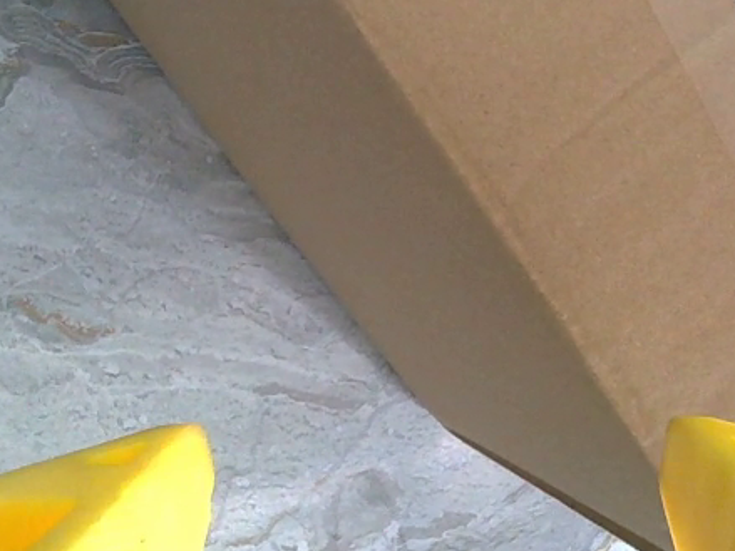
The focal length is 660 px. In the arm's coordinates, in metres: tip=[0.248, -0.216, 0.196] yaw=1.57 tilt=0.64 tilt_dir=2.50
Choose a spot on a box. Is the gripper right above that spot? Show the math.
Box: at (603, 141)
Where the gripper would land: (244, 320)
Gap right in the picture: about 0.038 m
Gap up in the picture: about 0.048 m
Picture right, in the arm's axes = (cos(yaw), sin(yaw)) = (cos(1.57), sin(1.57)) = (0.001, 1.000)
Picture up, in the arm's axes = (-sin(yaw), cos(yaw)) = (-1.000, 0.001)
Move = gap right * picture right + gap up * picture up = 0.038 * (0.001, 1.000) + 0.048 * (-1.000, 0.001) = (-0.048, 0.038) m
New position = tip + move = (0.248, -0.216) + (-0.048, 0.038) = (0.200, -0.178) m
Length of the move = sqrt((-0.048)^2 + 0.038^2) = 0.061 m
Lined up (within 0.02 m)? 0.061 >= 0.02, so no
